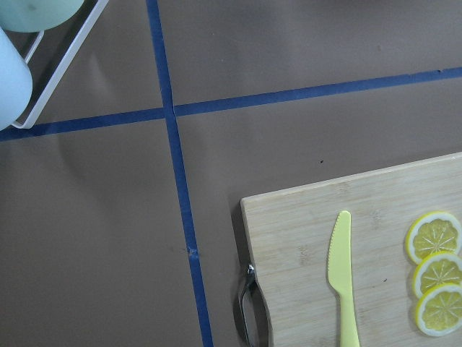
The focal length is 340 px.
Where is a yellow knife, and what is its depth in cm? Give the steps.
Pixel: (339, 260)
Endpoints: (328, 280), (351, 278)
Apparent size = sqrt((351 - 328)**2 + (280 - 278)**2) = 23 px
Real size ~ 2.2 cm
Distance = focal length * real size / apparent size = 340 * 2.2 / 23 = 32.5 cm
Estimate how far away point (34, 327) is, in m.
0.310
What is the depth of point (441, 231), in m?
0.329
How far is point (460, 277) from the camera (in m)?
0.334
